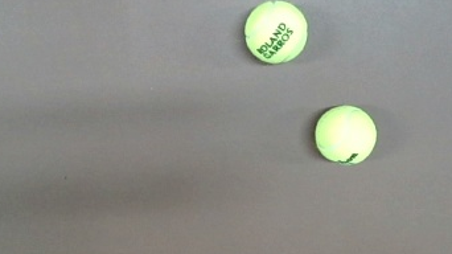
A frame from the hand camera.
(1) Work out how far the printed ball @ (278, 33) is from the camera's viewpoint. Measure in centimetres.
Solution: Estimated at 54.1cm.
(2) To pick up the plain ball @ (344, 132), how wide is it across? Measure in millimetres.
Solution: I'd say 69mm.
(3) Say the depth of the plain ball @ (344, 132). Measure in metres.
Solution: 0.565m, roughly.
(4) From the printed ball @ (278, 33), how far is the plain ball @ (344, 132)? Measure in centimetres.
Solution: Roughly 13.1cm.
